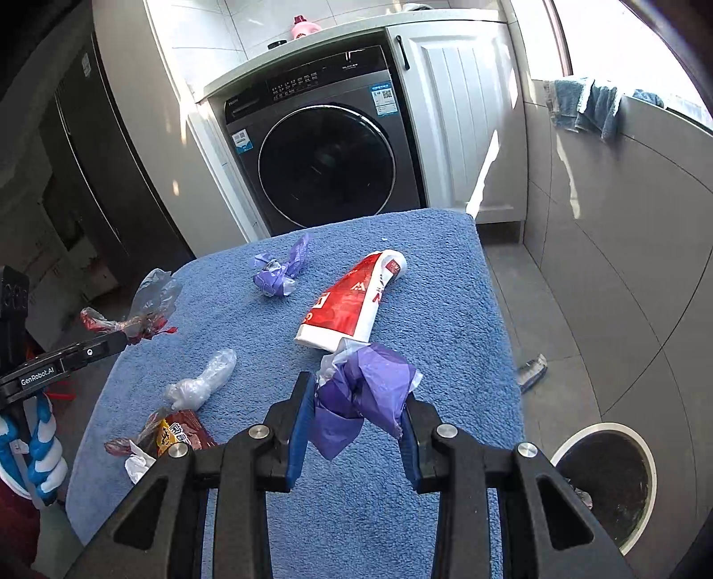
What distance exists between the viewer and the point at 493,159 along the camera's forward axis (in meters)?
0.75

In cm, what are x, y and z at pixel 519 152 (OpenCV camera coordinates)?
(58.6, -55.1, 70.2)

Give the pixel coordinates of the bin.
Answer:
(611, 472)

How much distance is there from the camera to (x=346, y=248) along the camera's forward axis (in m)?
0.37

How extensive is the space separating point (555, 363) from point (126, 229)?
1952 mm

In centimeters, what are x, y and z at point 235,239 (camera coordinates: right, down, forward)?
(-46.8, -28.6, 102.0)

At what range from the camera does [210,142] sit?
76.9 cm

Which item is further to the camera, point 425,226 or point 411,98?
point 411,98

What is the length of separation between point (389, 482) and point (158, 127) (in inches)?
46.75

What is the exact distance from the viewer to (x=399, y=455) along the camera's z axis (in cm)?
17.0

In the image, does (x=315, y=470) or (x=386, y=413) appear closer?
(x=386, y=413)

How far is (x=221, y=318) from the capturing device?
0.35 m

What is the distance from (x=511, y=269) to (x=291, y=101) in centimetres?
96.7

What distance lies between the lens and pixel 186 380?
23.5cm

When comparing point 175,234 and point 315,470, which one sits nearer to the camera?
point 315,470

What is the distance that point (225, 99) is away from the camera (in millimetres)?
683

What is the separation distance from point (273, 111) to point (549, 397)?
1172 mm

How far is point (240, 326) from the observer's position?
0.32 m
